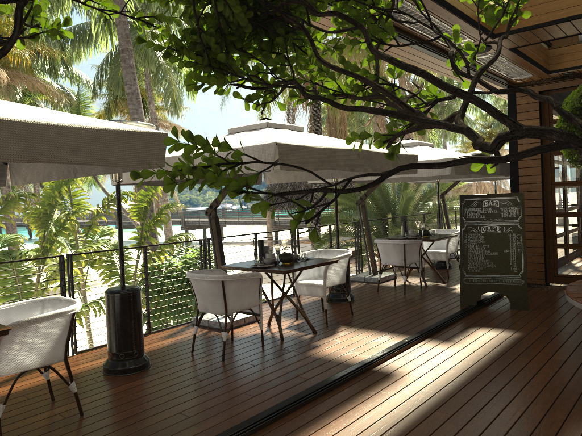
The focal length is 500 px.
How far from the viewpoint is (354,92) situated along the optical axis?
105 centimetres

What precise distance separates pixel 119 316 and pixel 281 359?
1.46 metres

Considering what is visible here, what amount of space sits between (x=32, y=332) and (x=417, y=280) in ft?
20.8

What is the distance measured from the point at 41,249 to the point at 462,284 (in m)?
7.29

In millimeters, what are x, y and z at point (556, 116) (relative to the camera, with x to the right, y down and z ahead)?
(3828, -1326, 7276)

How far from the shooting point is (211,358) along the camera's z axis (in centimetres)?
464

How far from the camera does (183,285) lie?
1137 cm

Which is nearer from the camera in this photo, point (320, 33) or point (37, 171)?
point (320, 33)

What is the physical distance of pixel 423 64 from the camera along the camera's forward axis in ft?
19.7

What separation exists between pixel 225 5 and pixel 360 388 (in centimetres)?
331

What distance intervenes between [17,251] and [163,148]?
27.5ft

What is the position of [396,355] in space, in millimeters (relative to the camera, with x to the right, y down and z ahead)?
(948, 1314, 4507)

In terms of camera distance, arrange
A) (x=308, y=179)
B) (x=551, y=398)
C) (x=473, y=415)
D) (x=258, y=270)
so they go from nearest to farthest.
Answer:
(x=473, y=415) → (x=551, y=398) → (x=258, y=270) → (x=308, y=179)

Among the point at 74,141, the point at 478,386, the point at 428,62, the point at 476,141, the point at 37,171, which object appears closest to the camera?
the point at 476,141

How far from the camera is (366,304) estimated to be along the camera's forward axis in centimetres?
665

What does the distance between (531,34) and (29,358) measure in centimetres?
520

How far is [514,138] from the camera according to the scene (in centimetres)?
63

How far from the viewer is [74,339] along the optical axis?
4.93 meters

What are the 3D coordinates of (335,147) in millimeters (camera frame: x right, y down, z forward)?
(386, -535, 4412)

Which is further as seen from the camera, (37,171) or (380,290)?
(380,290)

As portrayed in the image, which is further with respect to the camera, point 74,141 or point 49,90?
point 49,90

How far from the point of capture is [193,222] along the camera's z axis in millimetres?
46894

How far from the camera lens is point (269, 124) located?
5093 mm
